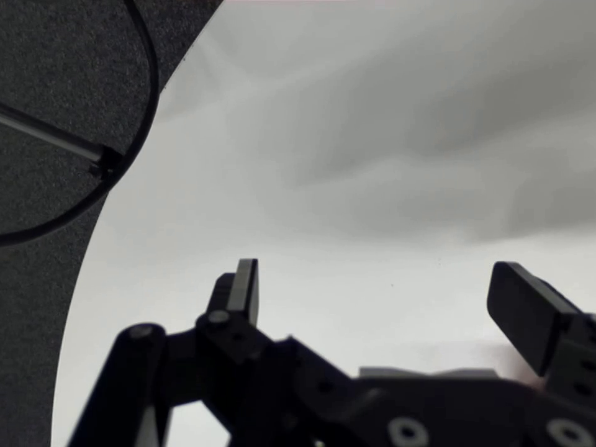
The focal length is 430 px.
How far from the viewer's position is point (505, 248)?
190 mm

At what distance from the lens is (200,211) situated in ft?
0.856

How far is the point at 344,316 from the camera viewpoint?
0.229 meters

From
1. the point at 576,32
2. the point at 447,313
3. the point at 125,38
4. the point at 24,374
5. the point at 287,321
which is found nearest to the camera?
the point at 576,32

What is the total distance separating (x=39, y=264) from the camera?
1.574 metres

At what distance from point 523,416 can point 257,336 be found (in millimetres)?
59

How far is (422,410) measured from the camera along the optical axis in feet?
0.263

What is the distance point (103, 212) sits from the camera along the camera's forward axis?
0.981 ft

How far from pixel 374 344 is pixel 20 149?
1688mm

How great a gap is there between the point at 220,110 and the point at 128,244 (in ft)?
0.390

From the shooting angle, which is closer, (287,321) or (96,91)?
(287,321)

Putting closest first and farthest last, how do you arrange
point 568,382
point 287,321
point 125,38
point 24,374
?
point 568,382 → point 287,321 → point 125,38 → point 24,374

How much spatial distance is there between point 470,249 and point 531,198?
0.033 meters

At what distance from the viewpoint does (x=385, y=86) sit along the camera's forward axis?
0.201 metres

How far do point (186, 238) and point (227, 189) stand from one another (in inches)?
1.82

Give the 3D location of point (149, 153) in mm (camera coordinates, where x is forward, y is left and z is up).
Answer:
(271, 95, 45)

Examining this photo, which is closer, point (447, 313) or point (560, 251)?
point (560, 251)

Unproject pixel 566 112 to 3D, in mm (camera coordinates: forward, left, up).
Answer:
(172, -107, 45)

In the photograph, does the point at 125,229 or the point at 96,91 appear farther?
the point at 96,91

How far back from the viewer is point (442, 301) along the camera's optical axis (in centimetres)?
20.5

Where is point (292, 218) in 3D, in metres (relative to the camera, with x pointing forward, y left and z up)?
(0.234, 0.003, 0.003)

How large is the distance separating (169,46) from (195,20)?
10.3cm

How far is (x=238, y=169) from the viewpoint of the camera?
0.801ft
